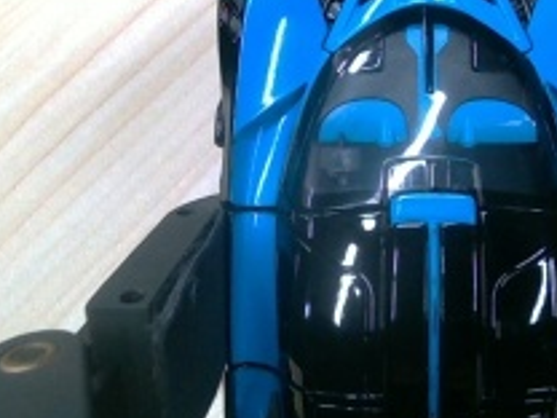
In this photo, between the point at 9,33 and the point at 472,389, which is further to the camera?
the point at 9,33

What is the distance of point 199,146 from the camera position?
181 mm

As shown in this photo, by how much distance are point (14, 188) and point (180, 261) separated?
0.416 ft

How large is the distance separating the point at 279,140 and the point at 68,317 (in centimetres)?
11.4

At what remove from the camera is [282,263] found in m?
0.080

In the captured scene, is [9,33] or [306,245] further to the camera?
[9,33]

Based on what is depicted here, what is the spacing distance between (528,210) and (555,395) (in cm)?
2.4

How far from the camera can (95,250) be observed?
17.7 centimetres

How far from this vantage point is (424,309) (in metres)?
0.071

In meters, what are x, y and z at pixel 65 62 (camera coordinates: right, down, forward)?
(-0.066, -0.046, 0.193)

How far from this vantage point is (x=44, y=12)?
0.651ft

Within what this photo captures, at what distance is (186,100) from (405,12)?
11.5cm

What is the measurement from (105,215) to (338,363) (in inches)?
4.75

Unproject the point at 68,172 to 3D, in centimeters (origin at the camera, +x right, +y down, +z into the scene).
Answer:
(-6.1, -1.1, 18.4)

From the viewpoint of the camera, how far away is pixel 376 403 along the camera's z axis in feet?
0.237

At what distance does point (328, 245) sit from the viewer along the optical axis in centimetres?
7.7

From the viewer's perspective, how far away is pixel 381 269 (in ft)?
0.241

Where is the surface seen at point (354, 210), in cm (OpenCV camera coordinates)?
(1.0, 0.0, 7.6)

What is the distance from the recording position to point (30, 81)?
0.632 feet

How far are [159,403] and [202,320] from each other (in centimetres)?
1.4
